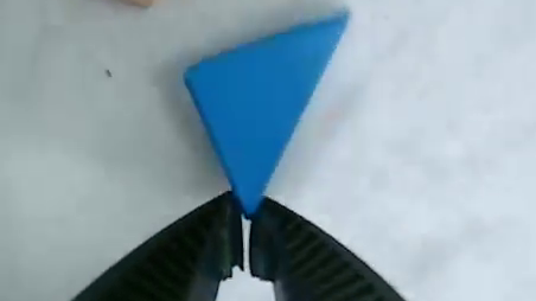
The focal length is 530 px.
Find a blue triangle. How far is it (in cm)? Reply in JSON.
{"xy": [263, 91], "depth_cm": 11.0}
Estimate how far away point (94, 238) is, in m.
0.13
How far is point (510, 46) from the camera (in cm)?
11.0
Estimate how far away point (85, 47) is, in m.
0.11
